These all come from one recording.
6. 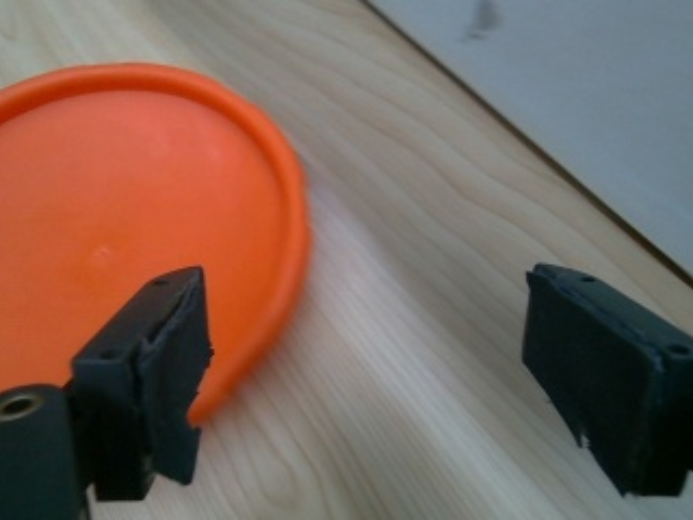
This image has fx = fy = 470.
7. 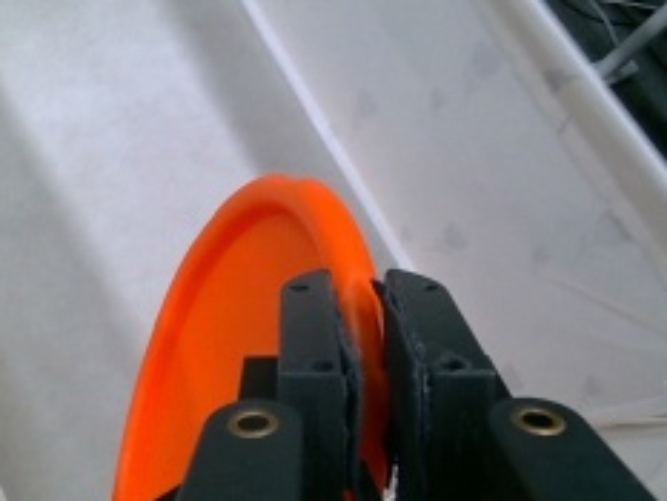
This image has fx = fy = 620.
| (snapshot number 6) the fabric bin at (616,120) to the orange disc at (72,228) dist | 18.9 cm |
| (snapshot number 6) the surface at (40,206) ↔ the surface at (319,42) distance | 13.8 cm |
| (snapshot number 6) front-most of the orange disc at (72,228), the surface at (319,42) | the orange disc at (72,228) |
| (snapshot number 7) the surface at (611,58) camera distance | 163.3 cm |
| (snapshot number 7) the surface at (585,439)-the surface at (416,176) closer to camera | the surface at (585,439) |
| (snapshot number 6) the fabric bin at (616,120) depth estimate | 15.0 cm |
